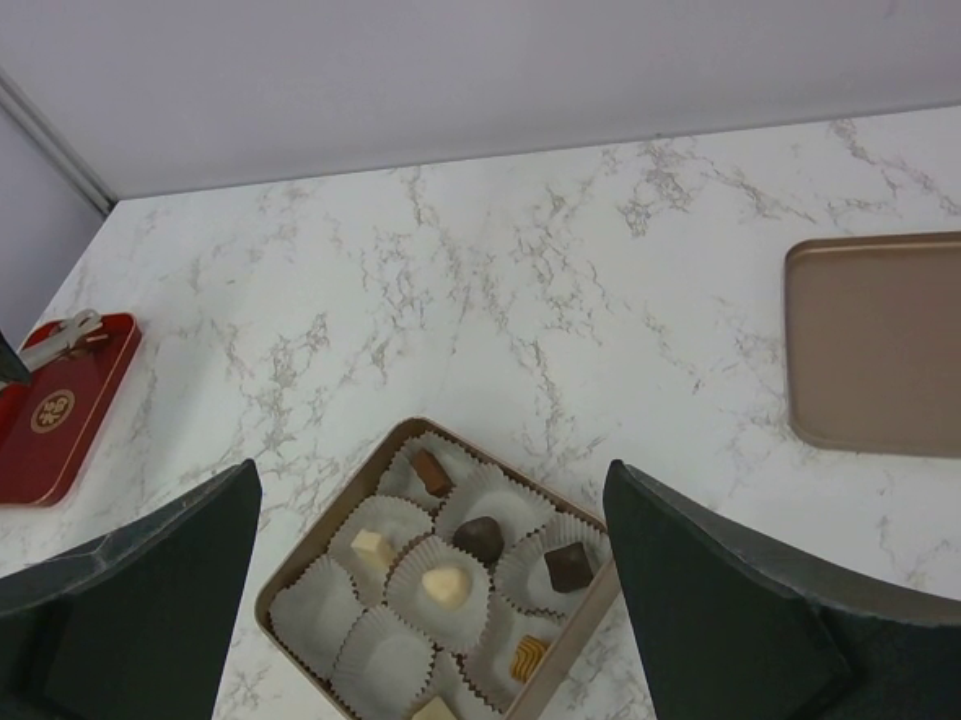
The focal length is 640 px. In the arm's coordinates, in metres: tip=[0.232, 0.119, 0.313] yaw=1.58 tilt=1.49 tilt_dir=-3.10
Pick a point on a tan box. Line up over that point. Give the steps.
Tan box: at (582, 623)
Going straight down, the gripper lands at: (591, 705)
Offset right in the picture ≈ 0.004 m
Offset up in the picture ≈ 0.039 m
Picture right, in the arm's axes = (cos(yaw), sin(yaw)) = (cos(1.58), sin(1.58)) = (-0.009, 1.000)
Picture up, in the arm's axes = (-sin(yaw), cos(yaw)) = (-1.000, -0.009)
Move = offset right * picture right + offset up * picture up = 0.004 * (-0.009, 1.000) + 0.039 * (-1.000, -0.009) = (-0.039, 0.004) m
Goal = tip + move = (0.232, 0.119) + (-0.039, 0.004) = (0.193, 0.123) m
Length of the move = sqrt((-0.039)^2 + 0.004^2) = 0.039 m
Lined up before moving (within 0.02 m)? 0.039 >= 0.02, so no
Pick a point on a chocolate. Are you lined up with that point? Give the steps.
Chocolate: at (567, 562)
Going straight down, the gripper lands at: (591, 705)
Offset right in the picture ≈ -0.001 m
Offset up in the picture ≈ 0.082 m
Picture right, in the arm's axes = (cos(yaw), sin(yaw)) = (cos(1.58), sin(1.58)) = (-0.009, 1.000)
Picture up, in the arm's axes = (-sin(yaw), cos(yaw)) = (-1.000, -0.009)
Move = offset right * picture right + offset up * picture up = -0.001 * (-0.009, 1.000) + 0.082 * (-1.000, -0.009) = (-0.082, -0.002) m
Goal = tip + move = (0.232, 0.119) + (-0.082, -0.002) = (0.150, 0.117) m
Length of the move = sqrt((-0.082)^2 + (-0.002)^2) = 0.082 m
Lined up (within 0.02 m)? 0.082 >= 0.02, so no
